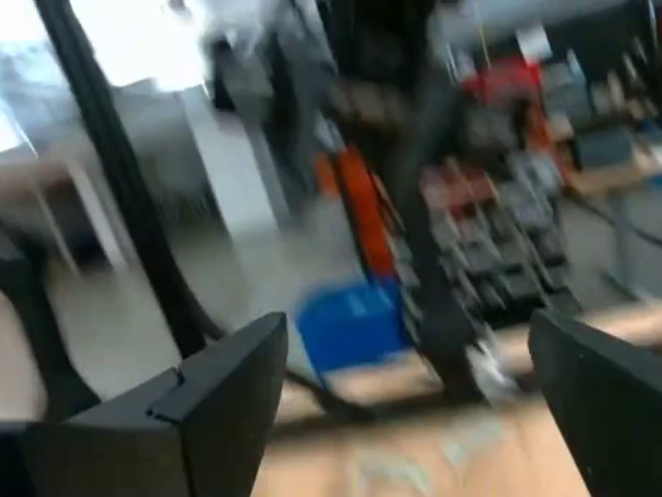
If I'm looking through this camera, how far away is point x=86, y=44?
approx. 59.6cm
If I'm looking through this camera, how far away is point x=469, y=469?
approx. 54.9cm
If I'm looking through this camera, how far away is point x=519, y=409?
approx. 62.4cm
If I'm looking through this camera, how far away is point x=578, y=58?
approx. 403.2cm
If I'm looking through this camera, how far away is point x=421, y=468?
approx. 57.8cm
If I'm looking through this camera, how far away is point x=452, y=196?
approx. 215.6cm
